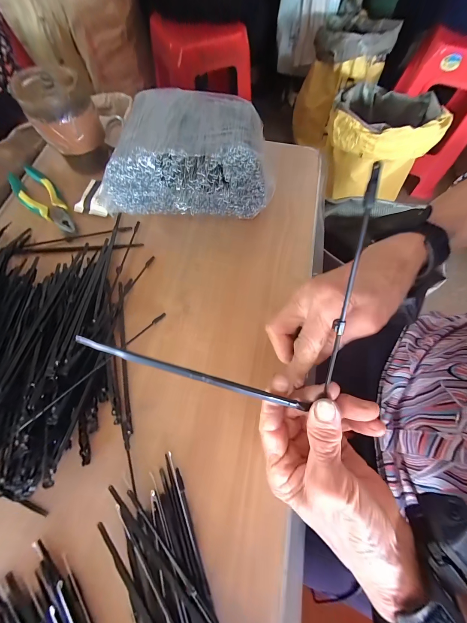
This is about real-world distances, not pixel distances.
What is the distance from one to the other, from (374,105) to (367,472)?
1.158 metres

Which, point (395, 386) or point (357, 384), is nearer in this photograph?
point (395, 386)

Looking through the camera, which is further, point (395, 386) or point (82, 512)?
point (395, 386)

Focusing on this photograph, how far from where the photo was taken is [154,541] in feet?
0.696

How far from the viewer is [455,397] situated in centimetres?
25.2

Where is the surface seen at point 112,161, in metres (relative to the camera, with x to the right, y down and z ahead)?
(-0.149, -0.183, 0.286)

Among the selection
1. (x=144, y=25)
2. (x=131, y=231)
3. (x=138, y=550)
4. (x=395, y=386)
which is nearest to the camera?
(x=138, y=550)

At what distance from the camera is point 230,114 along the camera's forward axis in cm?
34.8

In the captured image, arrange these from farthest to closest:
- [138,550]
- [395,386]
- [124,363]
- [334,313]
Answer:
[395,386], [124,363], [138,550], [334,313]

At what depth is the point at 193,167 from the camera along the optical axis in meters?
0.297

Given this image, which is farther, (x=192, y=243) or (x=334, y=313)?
(x=192, y=243)

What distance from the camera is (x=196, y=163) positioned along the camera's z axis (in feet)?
0.962

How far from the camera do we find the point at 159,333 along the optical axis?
0.293 m

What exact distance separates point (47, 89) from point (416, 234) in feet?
1.491

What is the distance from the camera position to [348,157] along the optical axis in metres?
0.790

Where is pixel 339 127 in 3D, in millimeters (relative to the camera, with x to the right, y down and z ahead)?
(349, -614, 798)

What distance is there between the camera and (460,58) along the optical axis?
821 millimetres

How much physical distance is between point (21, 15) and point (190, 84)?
2.274 ft

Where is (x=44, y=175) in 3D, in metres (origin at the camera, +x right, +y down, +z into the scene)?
(-0.297, -0.213, 0.365)

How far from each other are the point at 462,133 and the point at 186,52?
1.124 meters

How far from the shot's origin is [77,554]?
0.215 metres

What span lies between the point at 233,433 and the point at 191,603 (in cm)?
12.6

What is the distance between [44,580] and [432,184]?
1655 millimetres
